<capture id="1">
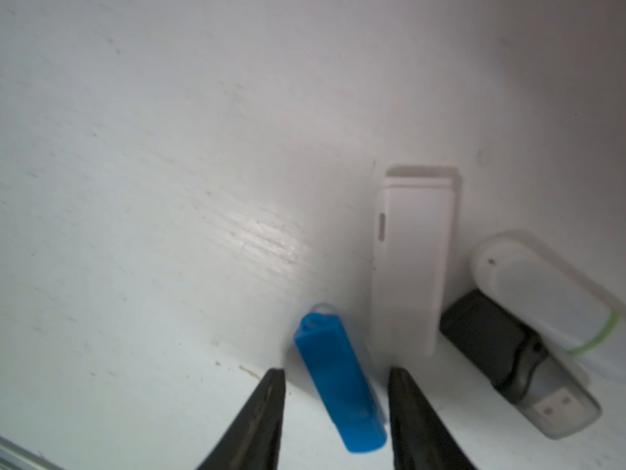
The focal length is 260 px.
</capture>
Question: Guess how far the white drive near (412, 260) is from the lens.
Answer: The white drive near (412, 260) sits about 3.0 inches away.

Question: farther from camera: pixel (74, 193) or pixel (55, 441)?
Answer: Pixel (55, 441) is farther.

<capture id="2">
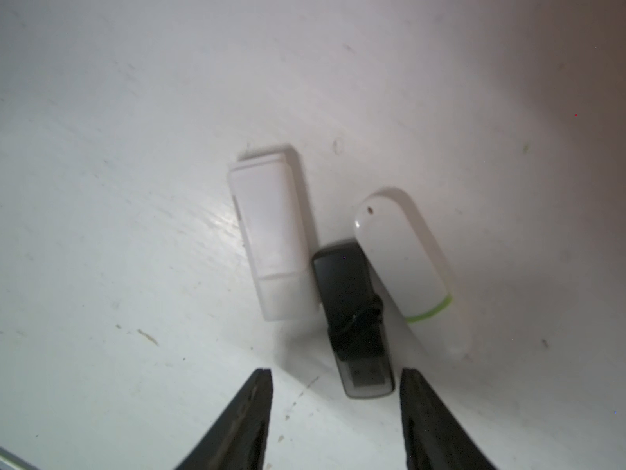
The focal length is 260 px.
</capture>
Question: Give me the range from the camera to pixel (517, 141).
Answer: I'd say 2.8 inches.

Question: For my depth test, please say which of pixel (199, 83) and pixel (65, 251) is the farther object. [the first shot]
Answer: My answer is pixel (65, 251).

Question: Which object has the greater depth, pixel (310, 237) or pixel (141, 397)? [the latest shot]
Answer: Pixel (141, 397) is further away.

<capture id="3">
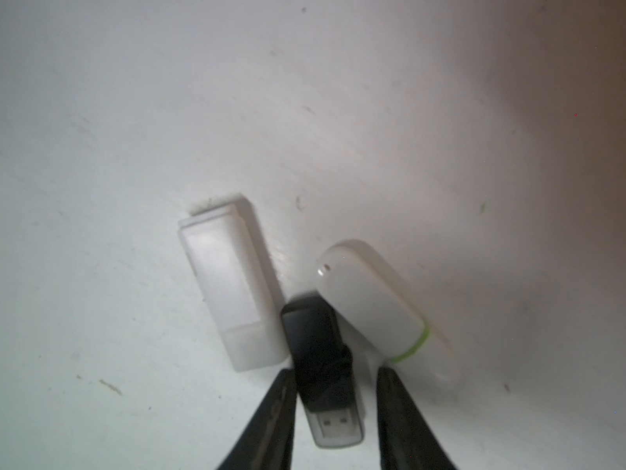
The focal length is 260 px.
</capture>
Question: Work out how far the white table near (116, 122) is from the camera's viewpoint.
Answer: Estimated at 3.1 inches.

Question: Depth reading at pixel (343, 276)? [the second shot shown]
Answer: Depth: 3.3 inches.

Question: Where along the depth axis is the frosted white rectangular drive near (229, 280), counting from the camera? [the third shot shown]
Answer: It's 3.3 inches away.

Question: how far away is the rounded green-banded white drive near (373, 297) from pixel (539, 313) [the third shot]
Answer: It comes to 2.1 inches.

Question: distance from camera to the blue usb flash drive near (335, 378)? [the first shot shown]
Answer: It's about 3.4 inches away.

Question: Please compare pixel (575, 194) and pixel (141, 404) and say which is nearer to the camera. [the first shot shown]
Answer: Going with pixel (575, 194).

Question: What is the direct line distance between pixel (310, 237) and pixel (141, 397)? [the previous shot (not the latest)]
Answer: That's roughly 4.1 inches.

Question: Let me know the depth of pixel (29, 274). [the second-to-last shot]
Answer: Pixel (29, 274) sits about 4.4 inches away.

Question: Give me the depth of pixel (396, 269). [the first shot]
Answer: 3.1 inches.

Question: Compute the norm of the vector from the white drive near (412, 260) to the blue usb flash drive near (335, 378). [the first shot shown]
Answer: Approximately 1.8 inches.

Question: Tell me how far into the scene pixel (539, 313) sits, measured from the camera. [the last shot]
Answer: About 3.1 inches.

